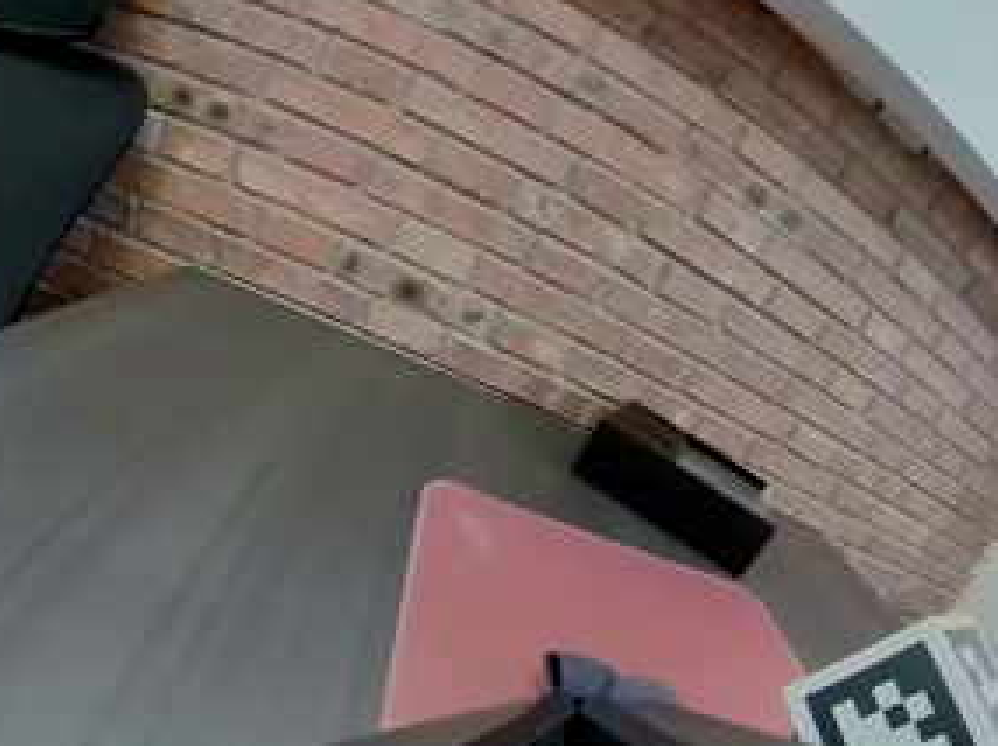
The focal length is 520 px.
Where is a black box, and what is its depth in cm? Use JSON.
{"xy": [698, 495], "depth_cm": 60.9}
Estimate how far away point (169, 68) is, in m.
0.508
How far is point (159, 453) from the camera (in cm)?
31.3
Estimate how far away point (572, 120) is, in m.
0.633
